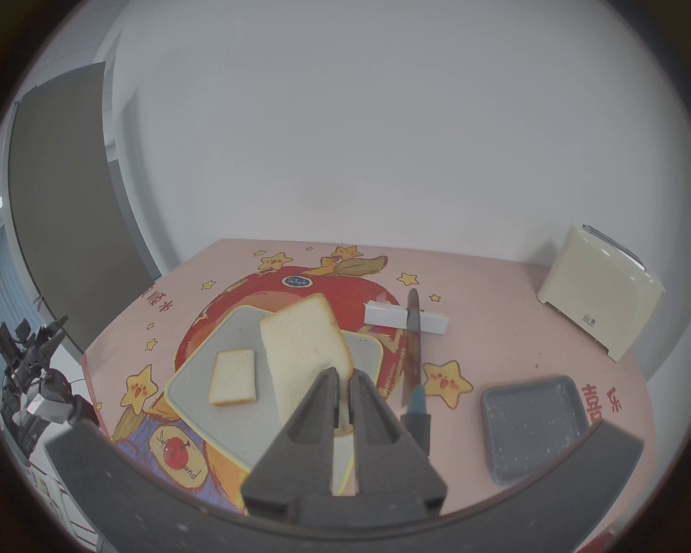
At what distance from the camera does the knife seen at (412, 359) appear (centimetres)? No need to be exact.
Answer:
It's 17 cm away.
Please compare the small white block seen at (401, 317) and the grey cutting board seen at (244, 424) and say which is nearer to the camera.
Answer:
The grey cutting board, it seems.
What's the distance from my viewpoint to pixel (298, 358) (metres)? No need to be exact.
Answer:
Maybe 0.09 m.
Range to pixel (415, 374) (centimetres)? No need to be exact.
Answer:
Depth: 15 cm.
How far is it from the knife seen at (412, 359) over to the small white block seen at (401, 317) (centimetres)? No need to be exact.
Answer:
My estimate is 8 cm.
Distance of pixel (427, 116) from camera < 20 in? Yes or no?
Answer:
yes
